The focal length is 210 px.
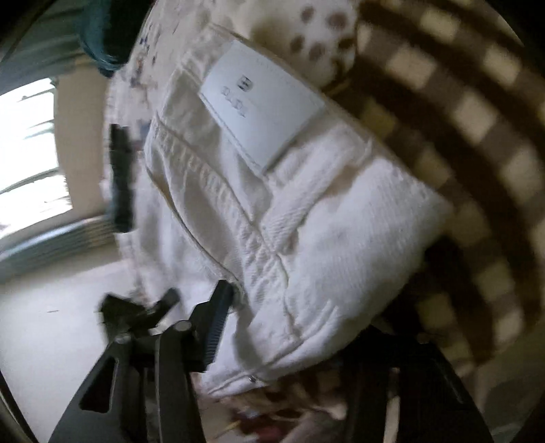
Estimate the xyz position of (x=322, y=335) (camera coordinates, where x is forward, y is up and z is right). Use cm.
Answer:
(7.4, -4.2, 2.0)

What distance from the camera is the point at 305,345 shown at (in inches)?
3.11

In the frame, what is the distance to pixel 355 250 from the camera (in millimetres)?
61

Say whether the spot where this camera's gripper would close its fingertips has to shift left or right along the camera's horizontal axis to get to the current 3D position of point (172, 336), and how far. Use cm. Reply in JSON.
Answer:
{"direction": "left", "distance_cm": 4.1}

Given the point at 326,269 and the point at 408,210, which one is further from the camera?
the point at 326,269

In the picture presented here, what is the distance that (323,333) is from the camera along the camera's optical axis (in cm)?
7.4

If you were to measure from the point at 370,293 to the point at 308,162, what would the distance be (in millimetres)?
50

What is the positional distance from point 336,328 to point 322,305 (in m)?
0.011

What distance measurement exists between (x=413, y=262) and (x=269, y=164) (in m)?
0.064

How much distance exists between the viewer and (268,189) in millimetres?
87

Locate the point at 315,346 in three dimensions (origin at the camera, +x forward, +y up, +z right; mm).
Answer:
(76, -48, 18)

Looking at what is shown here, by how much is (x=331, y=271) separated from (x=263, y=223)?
1.45 inches

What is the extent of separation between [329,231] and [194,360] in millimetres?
68

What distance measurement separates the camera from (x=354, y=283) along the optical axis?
0.210 ft

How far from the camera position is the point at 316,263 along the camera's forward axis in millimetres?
72

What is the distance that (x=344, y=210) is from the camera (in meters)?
0.063

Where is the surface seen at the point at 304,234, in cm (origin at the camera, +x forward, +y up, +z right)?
(7.7, -0.2, 1.2)

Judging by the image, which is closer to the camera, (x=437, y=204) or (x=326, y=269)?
(x=437, y=204)

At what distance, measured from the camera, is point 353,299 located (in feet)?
0.214

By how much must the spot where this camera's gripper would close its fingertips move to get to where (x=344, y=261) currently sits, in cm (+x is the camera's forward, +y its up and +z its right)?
(-6.5, 2.6, 2.3)

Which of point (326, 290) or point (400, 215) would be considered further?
point (326, 290)

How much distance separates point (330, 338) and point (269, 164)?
0.074m

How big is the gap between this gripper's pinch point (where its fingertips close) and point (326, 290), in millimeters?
63

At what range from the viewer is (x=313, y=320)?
0.076 m
